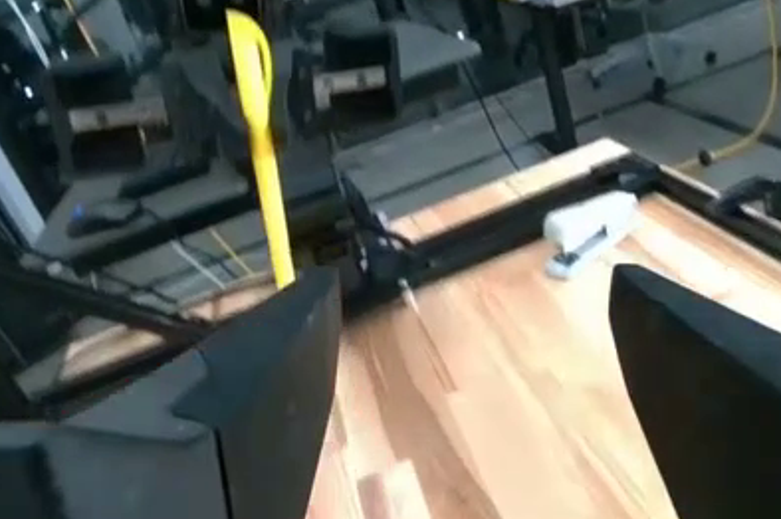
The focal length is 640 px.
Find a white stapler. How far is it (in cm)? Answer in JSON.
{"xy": [583, 228], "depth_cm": 65.7}
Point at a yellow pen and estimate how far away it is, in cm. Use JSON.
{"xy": [248, 44], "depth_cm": 30.3}
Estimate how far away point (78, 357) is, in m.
0.754
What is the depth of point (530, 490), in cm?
43.4
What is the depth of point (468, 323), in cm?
62.4
